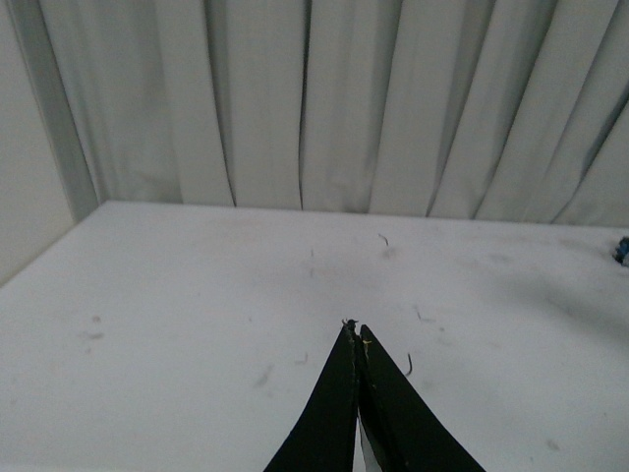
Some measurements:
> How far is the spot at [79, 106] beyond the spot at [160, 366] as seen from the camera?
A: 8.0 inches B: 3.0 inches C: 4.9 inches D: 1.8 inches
A
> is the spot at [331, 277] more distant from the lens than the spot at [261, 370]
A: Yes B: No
A
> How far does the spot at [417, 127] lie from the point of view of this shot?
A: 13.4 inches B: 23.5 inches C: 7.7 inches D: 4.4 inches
B
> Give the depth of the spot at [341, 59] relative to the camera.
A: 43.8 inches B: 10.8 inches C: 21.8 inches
C
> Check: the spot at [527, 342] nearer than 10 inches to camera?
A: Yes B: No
B
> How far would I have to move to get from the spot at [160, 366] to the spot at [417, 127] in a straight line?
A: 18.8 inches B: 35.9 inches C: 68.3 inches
A
